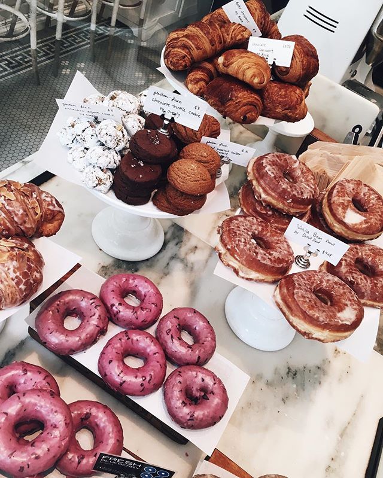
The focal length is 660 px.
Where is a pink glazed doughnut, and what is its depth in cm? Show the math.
Pixel: (66, 309)
Opposite edges: (39, 335), (104, 307)
Span in pixels = √((104 - 39)² + (335 - 307)²) = 71 px
Physical span ≈ 8.6 cm
Distance = focal length · physical span / span in pixels = 660 · 8.6 / 71 = 79.9 cm
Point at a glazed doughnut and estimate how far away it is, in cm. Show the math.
Pixel: (318, 305)
Opposite edges: (277, 285), (359, 324)
Span in pixels = √((359 - 277)² + (324 - 285)²) = 91 px
Physical span ≈ 10.9 cm
Distance = focal length · physical span / span in pixels = 660 · 10.9 / 91 = 79.1 cm
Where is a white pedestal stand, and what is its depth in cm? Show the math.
Pixel: (127, 234)
Opposite edges: (91, 225), (162, 244)
Span in pixels = √((162 - 91)² + (244 - 225)²) = 73 px
Physical span ≈ 11.0 cm
Distance = focal length · physical span / span in pixels = 660 · 11.0 / 73 = 99.5 cm
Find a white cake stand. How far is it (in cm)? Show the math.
Pixel: (257, 321)
Opposite edges: (227, 297), (287, 345)
Span in pixels = √((287 - 227)² + (345 - 297)²) = 77 px
Physical span ≈ 11.0 cm
Distance = focal length · physical span / span in pixels = 660 · 11.0 / 77 = 94.3 cm
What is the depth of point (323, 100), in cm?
126.5
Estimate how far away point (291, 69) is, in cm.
103.4
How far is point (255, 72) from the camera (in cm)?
96.6
